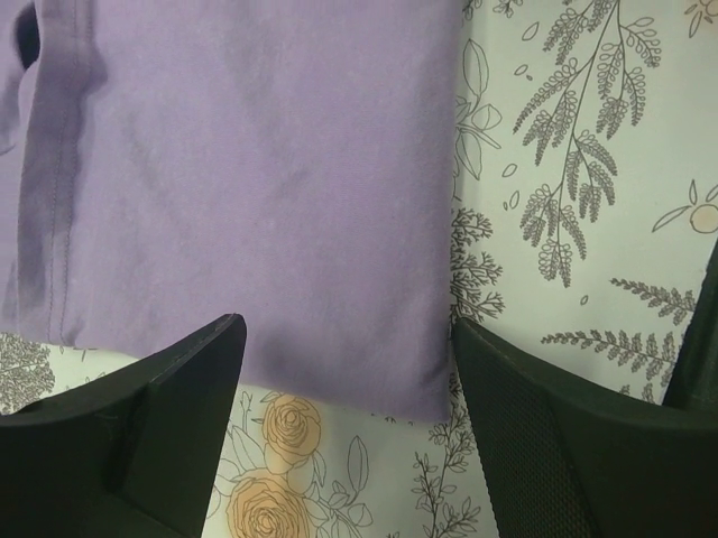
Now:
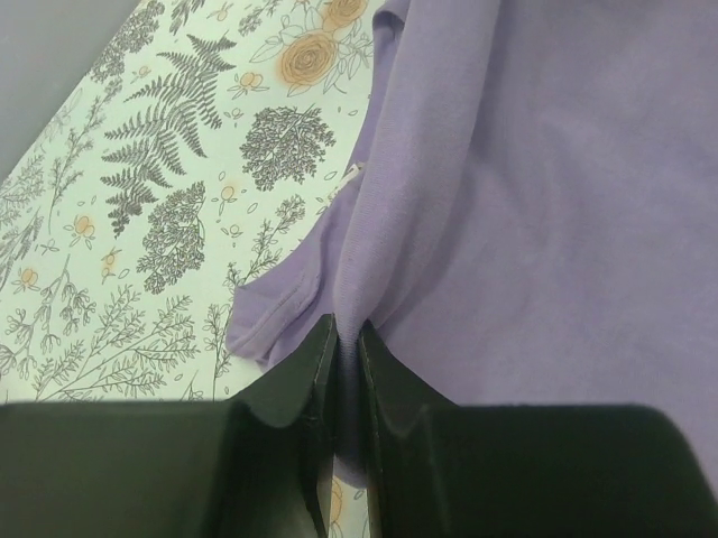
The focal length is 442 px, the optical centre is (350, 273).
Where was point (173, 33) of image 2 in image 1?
out of view
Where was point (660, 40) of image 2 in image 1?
out of view
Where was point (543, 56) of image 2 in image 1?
out of view
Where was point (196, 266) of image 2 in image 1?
out of view
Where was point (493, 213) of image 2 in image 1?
out of view
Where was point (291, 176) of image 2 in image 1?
out of view
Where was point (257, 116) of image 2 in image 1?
out of view
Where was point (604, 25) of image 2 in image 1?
out of view
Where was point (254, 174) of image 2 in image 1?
out of view
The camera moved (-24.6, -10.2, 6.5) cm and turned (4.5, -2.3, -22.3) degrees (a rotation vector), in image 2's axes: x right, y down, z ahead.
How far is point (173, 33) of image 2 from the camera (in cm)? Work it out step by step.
In image 1: out of view, so can't triangulate
Estimated depth ≈ 32.7 cm
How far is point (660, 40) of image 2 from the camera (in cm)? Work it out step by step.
In image 1: out of view, so can't triangulate
Estimated depth ≈ 18.5 cm
